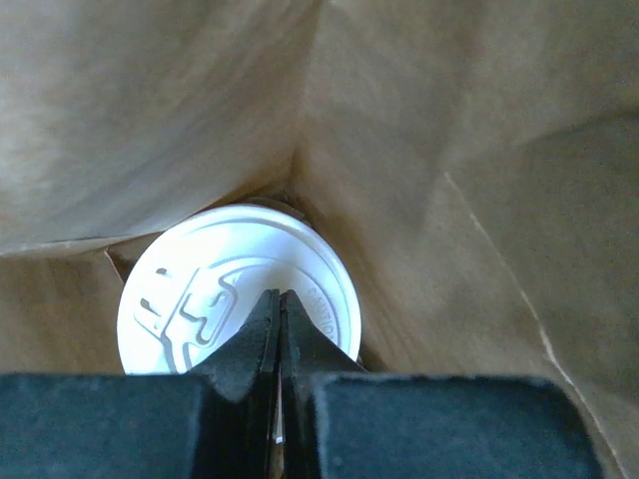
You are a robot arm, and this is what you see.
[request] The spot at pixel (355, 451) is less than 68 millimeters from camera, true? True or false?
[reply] True
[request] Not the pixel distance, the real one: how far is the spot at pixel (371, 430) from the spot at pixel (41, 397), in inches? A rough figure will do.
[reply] About 1 inch
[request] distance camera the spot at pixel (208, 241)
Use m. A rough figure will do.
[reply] About 0.14 meters
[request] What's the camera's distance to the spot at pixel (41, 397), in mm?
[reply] About 31 millimeters
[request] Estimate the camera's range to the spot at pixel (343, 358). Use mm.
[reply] About 87 millimeters
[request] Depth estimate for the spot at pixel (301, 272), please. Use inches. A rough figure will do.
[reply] About 6 inches
